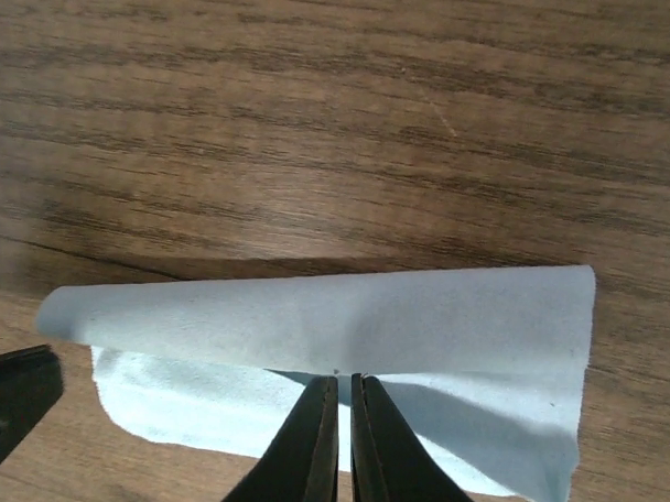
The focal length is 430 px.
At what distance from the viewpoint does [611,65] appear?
8.4cm

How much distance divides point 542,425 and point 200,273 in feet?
0.325

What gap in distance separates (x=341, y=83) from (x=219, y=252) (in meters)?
0.053

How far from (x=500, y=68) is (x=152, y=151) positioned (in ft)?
0.279

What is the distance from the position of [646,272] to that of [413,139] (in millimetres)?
60

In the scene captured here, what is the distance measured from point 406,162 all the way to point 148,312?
7.3 centimetres

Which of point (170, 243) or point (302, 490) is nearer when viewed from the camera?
point (302, 490)

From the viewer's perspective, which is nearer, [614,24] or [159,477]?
[614,24]

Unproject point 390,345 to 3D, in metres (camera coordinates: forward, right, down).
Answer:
(0.104, 0.013, 0.023)

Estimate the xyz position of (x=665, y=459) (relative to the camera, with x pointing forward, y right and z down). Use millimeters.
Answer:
(107, 83, 52)

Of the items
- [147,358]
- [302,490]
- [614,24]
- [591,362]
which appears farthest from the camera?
[147,358]

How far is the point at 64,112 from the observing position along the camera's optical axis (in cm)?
11.1

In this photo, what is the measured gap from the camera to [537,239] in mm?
97

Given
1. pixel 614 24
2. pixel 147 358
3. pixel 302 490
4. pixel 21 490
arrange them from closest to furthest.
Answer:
1. pixel 302 490
2. pixel 614 24
3. pixel 147 358
4. pixel 21 490

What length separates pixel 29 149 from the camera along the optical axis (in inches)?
4.59

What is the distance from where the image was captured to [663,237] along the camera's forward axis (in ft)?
0.302

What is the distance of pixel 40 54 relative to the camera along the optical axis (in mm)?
108

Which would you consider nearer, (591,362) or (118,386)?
(591,362)

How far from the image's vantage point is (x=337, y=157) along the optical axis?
3.97 inches

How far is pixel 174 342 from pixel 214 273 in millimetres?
21

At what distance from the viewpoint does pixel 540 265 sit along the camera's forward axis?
99mm

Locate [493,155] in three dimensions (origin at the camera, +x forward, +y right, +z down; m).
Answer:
(0.094, 0.035, -0.021)

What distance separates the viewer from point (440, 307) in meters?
0.100
